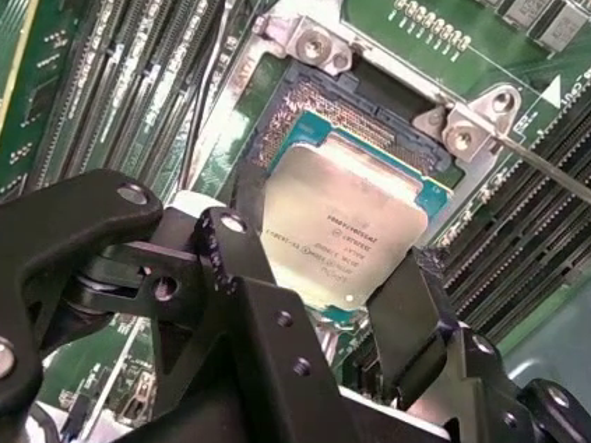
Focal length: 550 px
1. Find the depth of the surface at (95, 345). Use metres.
0.20
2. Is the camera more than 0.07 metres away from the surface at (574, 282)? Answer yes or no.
Yes.
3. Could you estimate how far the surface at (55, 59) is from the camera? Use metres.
0.14
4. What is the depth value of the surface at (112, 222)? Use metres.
0.09
